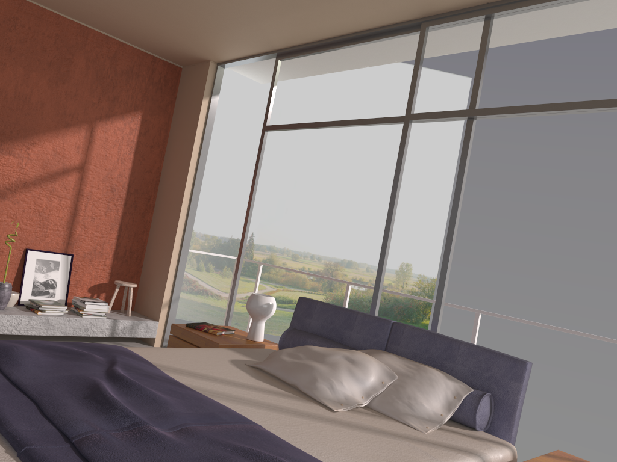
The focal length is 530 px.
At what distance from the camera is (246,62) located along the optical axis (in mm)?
5610

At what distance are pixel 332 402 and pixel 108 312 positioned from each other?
3827mm

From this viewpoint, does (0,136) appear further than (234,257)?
No

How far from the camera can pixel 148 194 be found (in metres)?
6.10

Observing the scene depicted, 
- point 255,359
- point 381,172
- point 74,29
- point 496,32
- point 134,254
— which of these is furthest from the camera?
point 381,172

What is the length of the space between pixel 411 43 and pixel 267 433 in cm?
356

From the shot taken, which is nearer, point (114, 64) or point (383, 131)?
point (114, 64)

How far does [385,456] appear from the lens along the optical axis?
2.01 meters

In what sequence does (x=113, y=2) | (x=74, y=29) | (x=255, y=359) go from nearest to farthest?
(x=255, y=359) < (x=113, y=2) < (x=74, y=29)

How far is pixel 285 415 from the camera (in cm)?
228

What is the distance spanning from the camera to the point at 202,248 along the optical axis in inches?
884

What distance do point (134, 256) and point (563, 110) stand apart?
4.64 m

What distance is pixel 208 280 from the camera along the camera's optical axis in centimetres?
2244

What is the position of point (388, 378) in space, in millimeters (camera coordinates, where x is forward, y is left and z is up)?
(2732, -408, -753)

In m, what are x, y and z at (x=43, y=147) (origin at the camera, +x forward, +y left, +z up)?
(5.27, 2.62, 0.82)

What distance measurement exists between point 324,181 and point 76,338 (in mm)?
18163

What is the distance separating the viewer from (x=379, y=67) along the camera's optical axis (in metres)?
23.4

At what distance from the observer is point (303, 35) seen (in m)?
4.70

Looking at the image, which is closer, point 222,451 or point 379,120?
point 222,451

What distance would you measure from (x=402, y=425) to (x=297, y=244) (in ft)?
66.9

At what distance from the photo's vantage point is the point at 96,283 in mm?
5775

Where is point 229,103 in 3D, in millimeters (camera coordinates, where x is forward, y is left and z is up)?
(22739, 3372, 5449)

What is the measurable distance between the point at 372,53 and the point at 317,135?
724 inches
